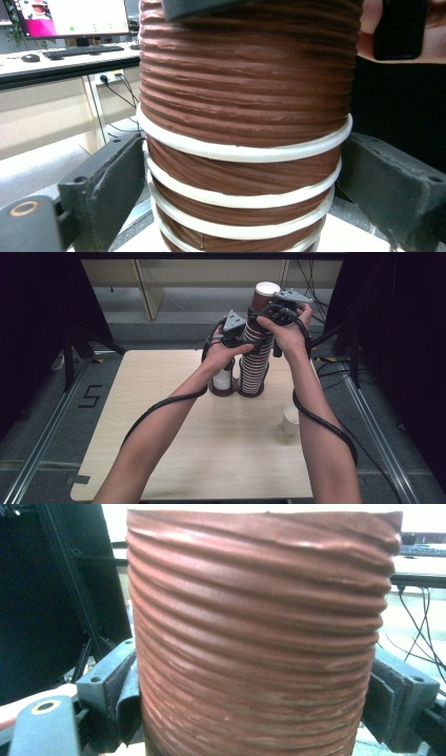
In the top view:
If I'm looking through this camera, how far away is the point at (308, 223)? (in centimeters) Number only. 6.8
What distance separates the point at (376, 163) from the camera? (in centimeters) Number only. 7.4
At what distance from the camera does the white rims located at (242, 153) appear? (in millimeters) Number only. 53
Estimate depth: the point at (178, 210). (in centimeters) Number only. 6.8
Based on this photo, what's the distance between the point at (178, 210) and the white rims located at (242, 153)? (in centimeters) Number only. 3.0
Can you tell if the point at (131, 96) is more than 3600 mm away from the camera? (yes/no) no
